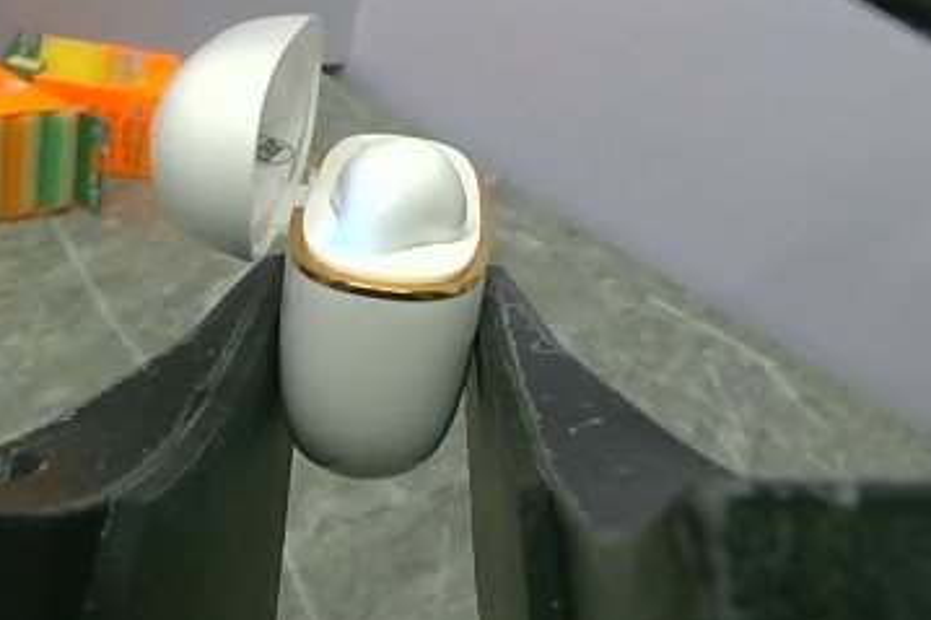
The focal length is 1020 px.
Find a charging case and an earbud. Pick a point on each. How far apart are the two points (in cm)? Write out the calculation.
Charging case: pixel (377, 328), depth ≈ 10.5 cm
Earbud: pixel (400, 198), depth ≈ 10.9 cm
Offset in the image plane ≈ 1.3 cm
Depth offset = 10.9 - 10.5 = 0.4 cm
Straight-line distance = √(offset in the image plane² + depth offset²) = √(1.3² + 0.4²) = 1.4 cm
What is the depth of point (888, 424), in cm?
68.6
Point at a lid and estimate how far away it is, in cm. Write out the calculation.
Pixel: (239, 105)
Opposite edges: (205, 241), (260, 20)
Apparent size = √((260 - 205)² + (241 - 20)²) = 228 px
True size ≈ 3.0 cm
Distance = focal length · true size / apparent size = 1020 · 3.0 / 228 = 13.4 cm
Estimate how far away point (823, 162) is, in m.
0.738
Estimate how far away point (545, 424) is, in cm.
8.7
